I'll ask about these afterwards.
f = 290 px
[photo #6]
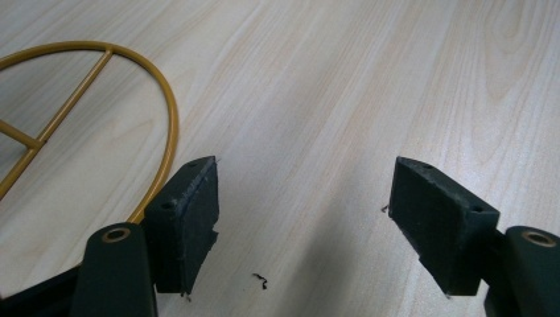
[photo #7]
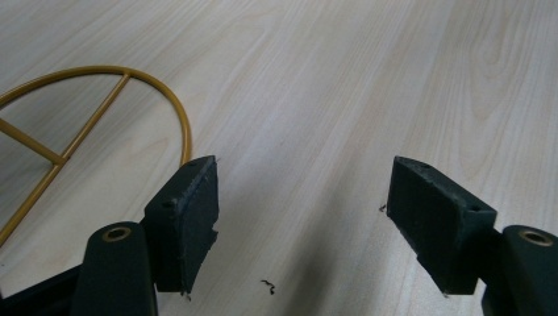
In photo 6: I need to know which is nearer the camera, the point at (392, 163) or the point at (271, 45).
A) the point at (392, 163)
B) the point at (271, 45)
A
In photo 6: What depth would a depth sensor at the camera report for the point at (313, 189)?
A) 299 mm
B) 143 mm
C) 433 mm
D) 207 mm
B
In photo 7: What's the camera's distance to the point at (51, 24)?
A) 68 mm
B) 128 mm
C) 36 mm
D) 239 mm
D
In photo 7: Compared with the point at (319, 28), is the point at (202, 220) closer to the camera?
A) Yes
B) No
A
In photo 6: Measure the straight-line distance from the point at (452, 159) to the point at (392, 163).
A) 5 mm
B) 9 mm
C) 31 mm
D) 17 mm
C
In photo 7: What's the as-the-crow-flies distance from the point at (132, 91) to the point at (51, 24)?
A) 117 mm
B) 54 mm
A
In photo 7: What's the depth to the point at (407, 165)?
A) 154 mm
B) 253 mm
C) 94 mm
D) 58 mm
C
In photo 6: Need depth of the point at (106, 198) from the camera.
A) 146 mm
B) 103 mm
A
